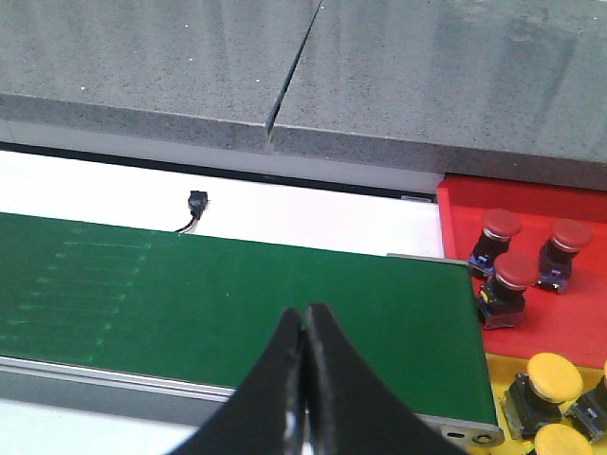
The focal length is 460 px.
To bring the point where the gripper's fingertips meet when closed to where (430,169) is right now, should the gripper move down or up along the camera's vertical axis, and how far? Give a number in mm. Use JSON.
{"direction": "up", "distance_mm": 90}

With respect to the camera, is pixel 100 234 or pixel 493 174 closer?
pixel 100 234

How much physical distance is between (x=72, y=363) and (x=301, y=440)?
1.120 feet

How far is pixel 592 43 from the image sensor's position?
2.500ft

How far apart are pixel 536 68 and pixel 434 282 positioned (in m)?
0.444

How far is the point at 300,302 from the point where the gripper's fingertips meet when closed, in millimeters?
280

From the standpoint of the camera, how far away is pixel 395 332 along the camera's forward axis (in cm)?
37.5

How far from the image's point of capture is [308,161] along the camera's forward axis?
0.594 metres

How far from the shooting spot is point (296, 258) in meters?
0.429

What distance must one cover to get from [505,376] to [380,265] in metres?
0.143

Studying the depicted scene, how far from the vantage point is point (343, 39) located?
74.7 centimetres

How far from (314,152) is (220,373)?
30.7 cm

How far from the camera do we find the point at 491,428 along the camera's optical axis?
12.55 inches

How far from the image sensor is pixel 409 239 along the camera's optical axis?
1.814ft

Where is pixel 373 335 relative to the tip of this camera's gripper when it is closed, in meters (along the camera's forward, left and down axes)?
(0.256, -0.053, 0.062)

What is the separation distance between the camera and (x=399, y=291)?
0.405 m

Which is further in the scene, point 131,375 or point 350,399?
point 131,375

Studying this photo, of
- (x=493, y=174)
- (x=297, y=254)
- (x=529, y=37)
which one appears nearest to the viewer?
(x=297, y=254)

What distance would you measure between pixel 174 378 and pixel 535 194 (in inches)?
18.01

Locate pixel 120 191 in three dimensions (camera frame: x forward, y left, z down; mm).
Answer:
(601, 239, -33)

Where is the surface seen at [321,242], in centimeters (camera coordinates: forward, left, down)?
(54.6, -1.7, 2.9)

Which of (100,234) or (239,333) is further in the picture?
(100,234)

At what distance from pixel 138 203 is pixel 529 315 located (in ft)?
1.523

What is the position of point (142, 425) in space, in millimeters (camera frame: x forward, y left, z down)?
(386, 135, 171)

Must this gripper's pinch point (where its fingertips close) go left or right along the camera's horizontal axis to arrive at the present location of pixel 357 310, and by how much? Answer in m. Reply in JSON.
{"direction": "right", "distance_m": 0.041}

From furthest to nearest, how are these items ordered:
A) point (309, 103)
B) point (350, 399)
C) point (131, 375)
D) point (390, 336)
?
point (309, 103) > point (390, 336) > point (131, 375) > point (350, 399)

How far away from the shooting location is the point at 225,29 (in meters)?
0.759
